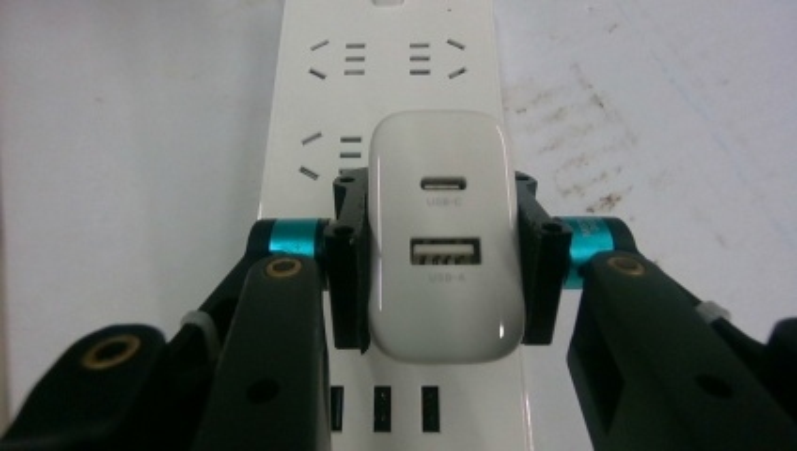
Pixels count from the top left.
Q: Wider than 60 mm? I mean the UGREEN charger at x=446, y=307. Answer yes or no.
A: no
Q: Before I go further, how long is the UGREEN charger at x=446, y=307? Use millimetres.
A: 60
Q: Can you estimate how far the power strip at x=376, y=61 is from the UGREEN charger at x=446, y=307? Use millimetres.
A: 109
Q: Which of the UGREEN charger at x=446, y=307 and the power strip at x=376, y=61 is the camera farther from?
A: power strip
